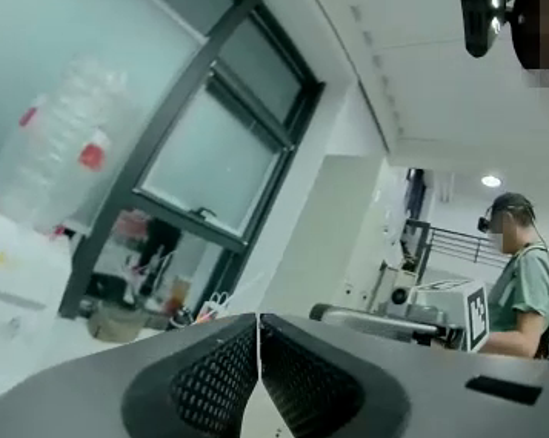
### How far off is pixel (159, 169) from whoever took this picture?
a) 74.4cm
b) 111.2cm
b

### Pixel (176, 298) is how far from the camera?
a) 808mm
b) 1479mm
b

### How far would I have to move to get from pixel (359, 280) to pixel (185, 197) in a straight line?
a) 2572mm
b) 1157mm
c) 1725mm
b

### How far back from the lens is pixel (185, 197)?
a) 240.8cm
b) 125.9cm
b

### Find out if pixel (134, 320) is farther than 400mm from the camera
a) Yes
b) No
a

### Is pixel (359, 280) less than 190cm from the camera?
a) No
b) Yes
b

